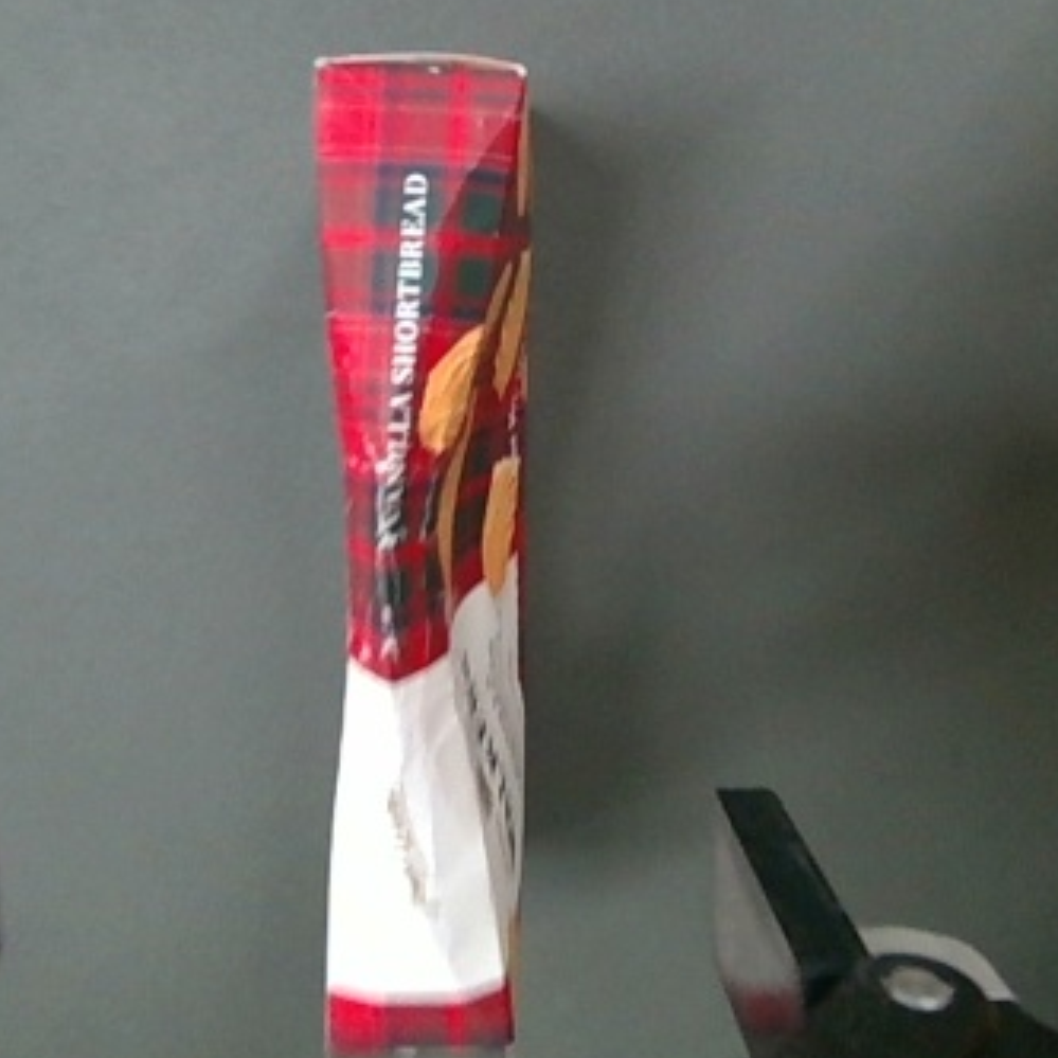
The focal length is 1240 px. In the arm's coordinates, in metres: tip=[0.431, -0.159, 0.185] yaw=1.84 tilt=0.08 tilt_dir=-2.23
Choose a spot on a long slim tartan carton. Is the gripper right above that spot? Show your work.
Long slim tartan carton: pixel (433, 525)
Where the gripper would land: (389, 639)
Error right in the picture ≈ 0.009 m
Error up in the picture ≈ 0.021 m
Picture right, in the arm's axes = (cos(yaw), sin(yaw)) = (cos(1.84), sin(1.84)) = (-0.266, 0.964)
Picture up, in the arm's axes = (-sin(yaw), cos(yaw)) = (-0.964, -0.266)
Move = error right × picture right + error up × picture up = 0.009 × (-0.266, 0.964) + 0.021 × (-0.964, -0.266) = (-0.023, 0.003) m
Target = tip + move = (0.431, -0.159) + (-0.023, 0.003) = (0.408, -0.156) m
Length of the move = √((-0.023)² + 0.003²) = 0.023 m
Lined up (within 0.02 m)? 0.023 ≥ 0.02, so no
